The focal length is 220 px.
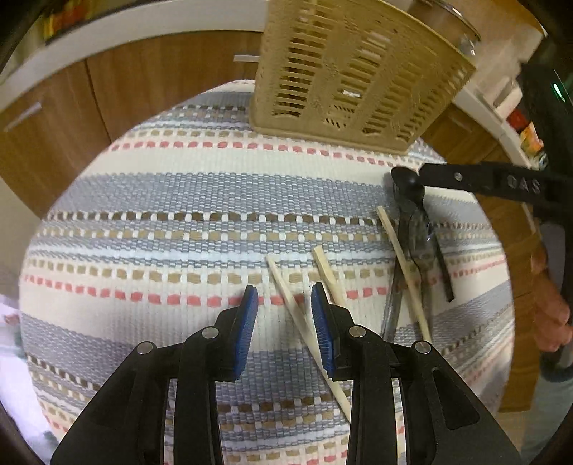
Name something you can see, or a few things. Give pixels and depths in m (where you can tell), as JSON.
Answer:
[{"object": "black spoon", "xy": [409, 180], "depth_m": 0.175}, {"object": "clear plastic utensil", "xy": [422, 243]}, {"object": "beige slotted utensil basket", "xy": [354, 75], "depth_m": 0.128}, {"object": "wooden chopstick", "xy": [297, 314], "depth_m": 0.131}, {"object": "striped woven mat", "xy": [178, 200], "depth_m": 0.143}]

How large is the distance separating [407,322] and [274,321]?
0.343ft

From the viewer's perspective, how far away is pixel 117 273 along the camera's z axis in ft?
0.37

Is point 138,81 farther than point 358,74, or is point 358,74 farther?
point 138,81

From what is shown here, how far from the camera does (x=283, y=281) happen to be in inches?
5.39

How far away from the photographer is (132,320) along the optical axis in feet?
0.35

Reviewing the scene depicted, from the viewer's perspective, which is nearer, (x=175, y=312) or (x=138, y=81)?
(x=175, y=312)

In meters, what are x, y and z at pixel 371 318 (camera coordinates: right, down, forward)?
(0.060, 0.058, 0.141)

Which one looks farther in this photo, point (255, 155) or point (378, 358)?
point (255, 155)

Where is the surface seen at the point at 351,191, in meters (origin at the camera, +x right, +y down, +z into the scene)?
(0.056, -0.039, 0.180)

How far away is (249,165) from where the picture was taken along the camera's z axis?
168mm

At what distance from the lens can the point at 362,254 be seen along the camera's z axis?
0.520 ft

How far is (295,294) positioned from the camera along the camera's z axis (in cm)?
13.7

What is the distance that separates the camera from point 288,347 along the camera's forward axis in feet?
0.40

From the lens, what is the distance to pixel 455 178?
0.12 m

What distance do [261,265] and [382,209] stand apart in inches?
4.28

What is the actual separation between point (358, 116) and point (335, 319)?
0.17 meters

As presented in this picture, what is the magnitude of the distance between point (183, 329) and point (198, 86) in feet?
1.06
